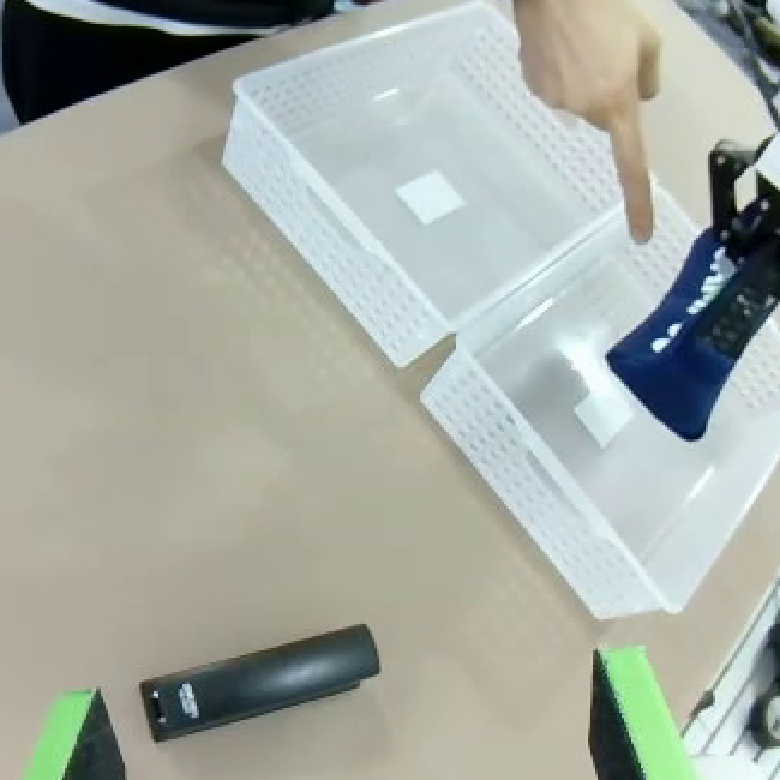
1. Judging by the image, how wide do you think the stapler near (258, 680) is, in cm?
I'd put it at 3.1 centimetres.
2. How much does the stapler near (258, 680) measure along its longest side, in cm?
About 12.0 centimetres, I think.
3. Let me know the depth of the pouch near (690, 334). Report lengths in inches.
17.6 inches.
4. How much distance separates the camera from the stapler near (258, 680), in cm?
Maybe 41.6 centimetres.
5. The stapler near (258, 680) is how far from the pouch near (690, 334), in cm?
I'd say 30.2 centimetres.
